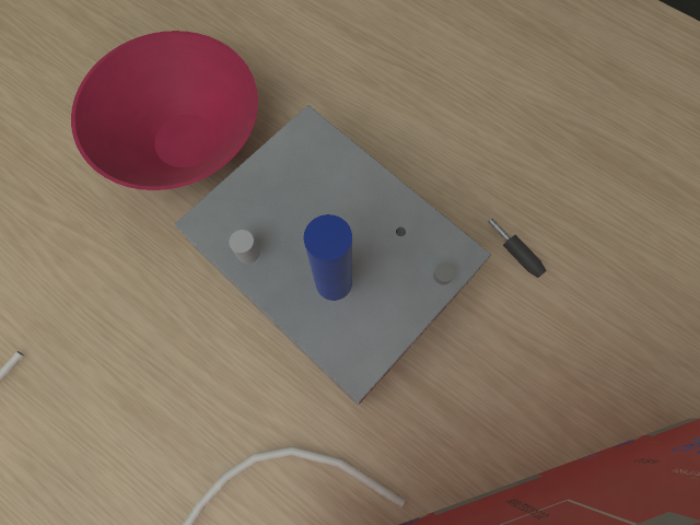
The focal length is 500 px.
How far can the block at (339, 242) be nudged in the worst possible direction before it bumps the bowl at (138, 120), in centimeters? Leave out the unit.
1.1
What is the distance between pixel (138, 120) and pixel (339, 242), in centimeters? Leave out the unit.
21.6
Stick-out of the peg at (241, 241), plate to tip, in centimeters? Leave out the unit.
1.8
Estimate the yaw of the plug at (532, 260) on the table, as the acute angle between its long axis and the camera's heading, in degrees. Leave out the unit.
38
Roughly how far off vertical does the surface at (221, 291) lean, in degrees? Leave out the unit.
90
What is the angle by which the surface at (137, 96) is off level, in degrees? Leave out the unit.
48
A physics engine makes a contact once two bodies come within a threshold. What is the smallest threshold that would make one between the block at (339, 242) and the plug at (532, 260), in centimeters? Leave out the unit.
3.0
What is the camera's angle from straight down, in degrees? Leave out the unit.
18
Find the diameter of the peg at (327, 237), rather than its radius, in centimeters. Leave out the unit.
2.0
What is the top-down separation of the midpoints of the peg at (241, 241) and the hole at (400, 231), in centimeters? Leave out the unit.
8.4
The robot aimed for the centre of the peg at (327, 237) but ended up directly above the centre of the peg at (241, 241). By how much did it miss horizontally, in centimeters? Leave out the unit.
4.9
